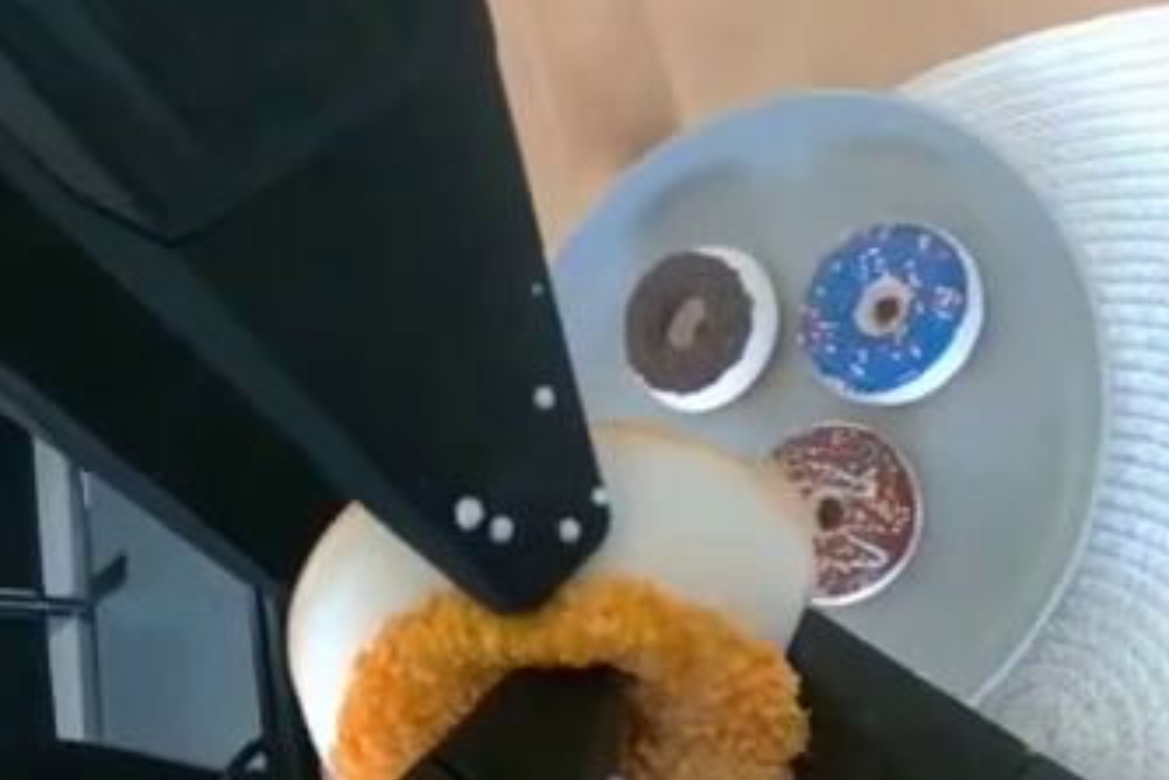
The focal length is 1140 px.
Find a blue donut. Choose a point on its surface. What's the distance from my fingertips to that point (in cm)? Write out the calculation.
Where the fingertips would meet: at (698, 677), depth ≈ 10.9 cm
Blue donut: at (894, 295), depth ≈ 30.4 cm
Ahead = object depth - fingertip depth = 30.4 - 10.9 = 19.5 cm
Right of the fingertips ≈ 7.1 cm
Down from the fingertips ≈ -6.9 cm
Total distance = √(ahead² + right² + down²) = √(19.5² + 7.1² + (-6.9)²) = 21.9 cm
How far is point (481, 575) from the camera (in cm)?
8.3
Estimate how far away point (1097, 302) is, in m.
0.287
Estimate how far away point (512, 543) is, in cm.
8.4
